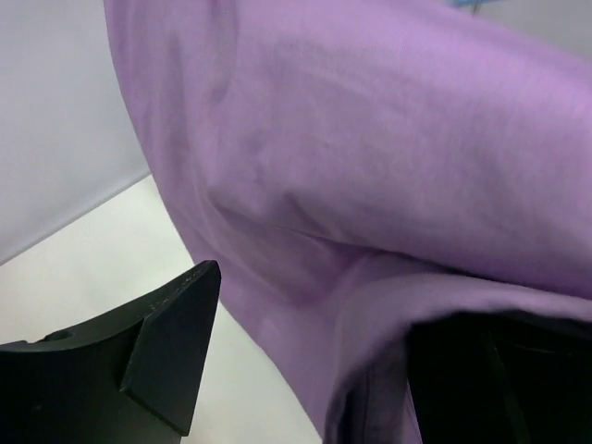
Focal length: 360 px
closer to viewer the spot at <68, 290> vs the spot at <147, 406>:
The spot at <147, 406>
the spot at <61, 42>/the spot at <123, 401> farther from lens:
The spot at <61, 42>
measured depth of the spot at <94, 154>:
57.5 centimetres
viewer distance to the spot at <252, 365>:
40.0 centimetres
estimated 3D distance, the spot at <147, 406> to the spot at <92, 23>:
56.2 centimetres
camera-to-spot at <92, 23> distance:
48.2 centimetres
